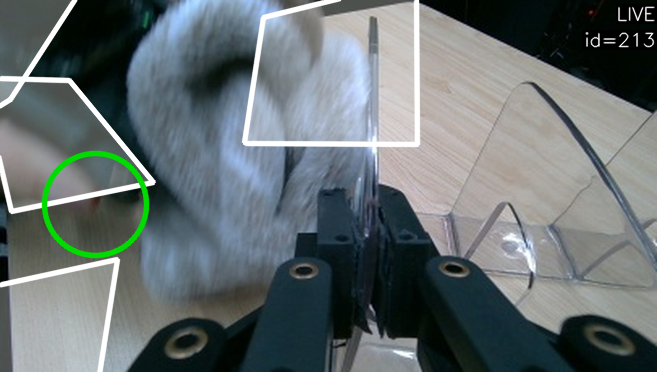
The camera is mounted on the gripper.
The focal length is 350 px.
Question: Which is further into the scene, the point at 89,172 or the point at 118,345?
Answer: The point at 118,345.

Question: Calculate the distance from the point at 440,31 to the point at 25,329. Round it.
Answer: 23 inches.

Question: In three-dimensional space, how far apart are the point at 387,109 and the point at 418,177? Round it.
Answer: 4 inches.

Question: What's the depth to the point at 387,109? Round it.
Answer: 15 inches.

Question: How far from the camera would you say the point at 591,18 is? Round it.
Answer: 65 inches.

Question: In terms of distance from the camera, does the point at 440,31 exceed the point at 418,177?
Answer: Yep.

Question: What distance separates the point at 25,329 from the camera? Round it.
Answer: 8 inches.

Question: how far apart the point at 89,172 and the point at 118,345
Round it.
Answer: 5 inches.

